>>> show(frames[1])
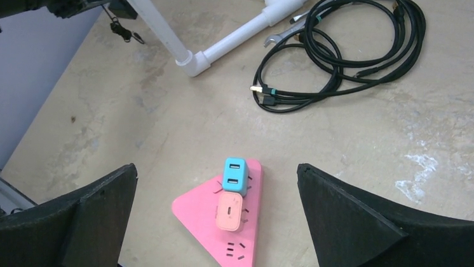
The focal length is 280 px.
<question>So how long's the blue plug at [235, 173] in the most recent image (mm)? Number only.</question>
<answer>40</answer>
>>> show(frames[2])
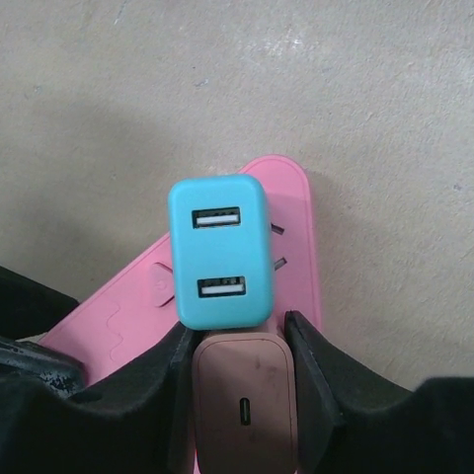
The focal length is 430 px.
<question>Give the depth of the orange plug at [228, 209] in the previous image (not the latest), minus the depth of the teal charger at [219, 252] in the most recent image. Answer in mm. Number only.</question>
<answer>207</answer>
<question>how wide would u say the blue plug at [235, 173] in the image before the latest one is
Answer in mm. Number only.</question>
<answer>29</answer>
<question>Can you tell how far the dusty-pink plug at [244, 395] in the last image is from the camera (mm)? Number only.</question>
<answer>113</answer>
